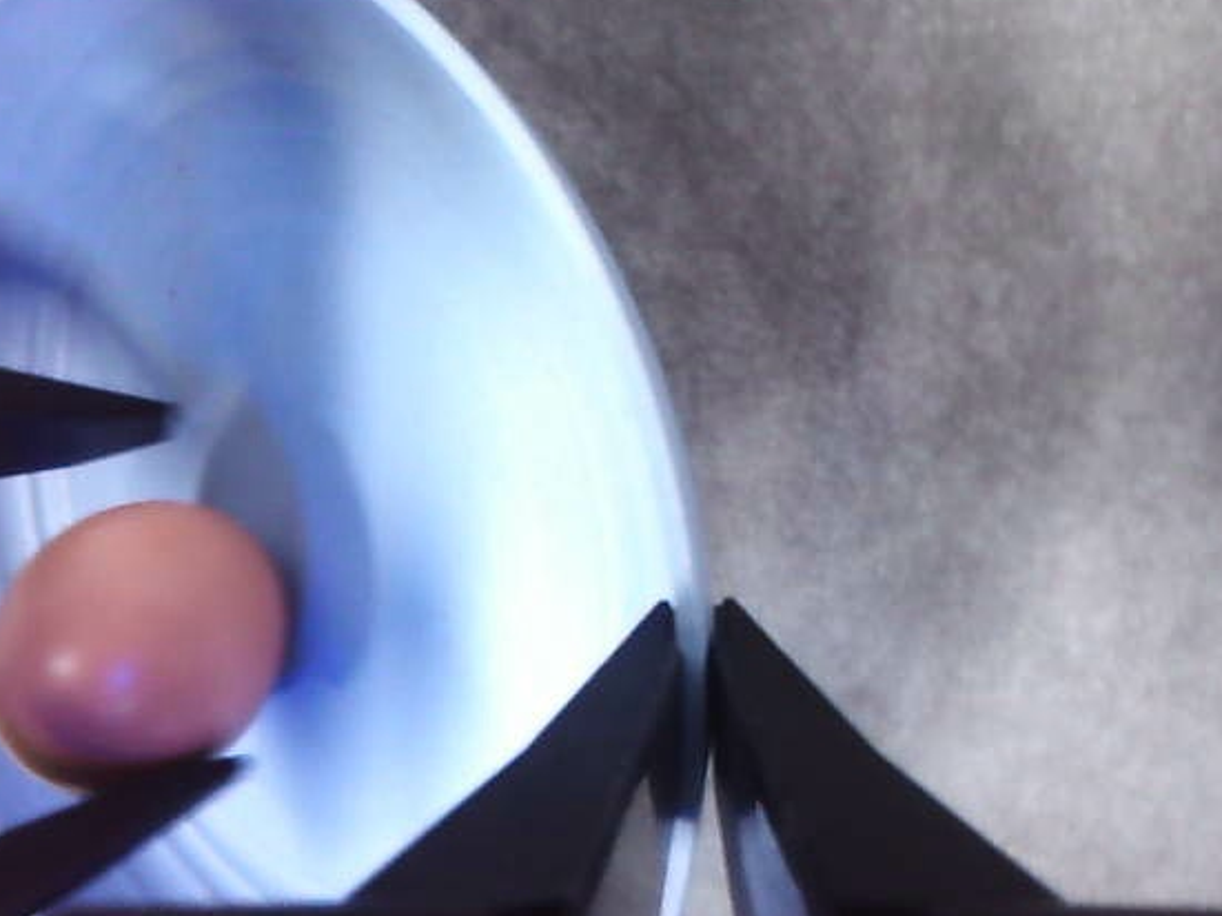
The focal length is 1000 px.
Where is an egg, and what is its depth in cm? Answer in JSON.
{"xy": [138, 635], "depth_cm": 15.9}
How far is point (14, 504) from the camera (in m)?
0.20
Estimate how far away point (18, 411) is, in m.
0.17
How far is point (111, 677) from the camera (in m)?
0.15
